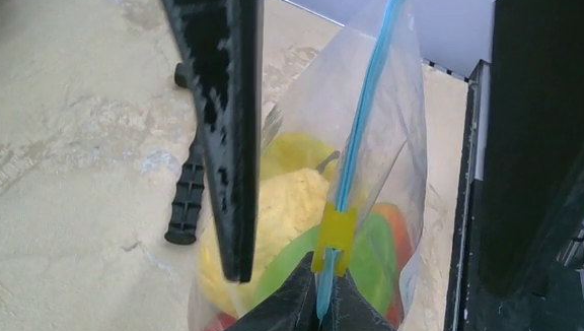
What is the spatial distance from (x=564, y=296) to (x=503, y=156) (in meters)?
0.394

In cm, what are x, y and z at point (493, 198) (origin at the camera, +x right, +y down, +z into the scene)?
(4.1, 0.7, 8.5)

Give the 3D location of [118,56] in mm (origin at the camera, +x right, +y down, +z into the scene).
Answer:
(-176, -111, 480)

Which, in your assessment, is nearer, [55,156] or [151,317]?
[151,317]

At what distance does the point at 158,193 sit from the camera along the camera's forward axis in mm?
378

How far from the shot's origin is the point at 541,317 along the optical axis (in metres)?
0.364

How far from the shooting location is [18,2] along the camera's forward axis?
500mm

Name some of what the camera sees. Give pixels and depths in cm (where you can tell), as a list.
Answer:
- black hammer [186,200]: 36.5 cm
- teal zip strip [368,109]
- yellow slider [335,240]

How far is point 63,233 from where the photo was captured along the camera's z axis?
338mm

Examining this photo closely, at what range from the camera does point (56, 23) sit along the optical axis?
0.491m

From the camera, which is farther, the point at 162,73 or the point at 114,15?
the point at 114,15

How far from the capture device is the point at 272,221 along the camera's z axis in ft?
0.745

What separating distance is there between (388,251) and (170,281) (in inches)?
7.70

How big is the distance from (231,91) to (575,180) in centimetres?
5.6

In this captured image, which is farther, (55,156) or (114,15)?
(114,15)

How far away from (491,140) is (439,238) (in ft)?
1.141

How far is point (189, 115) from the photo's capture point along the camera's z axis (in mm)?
446

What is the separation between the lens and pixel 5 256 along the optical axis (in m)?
0.318
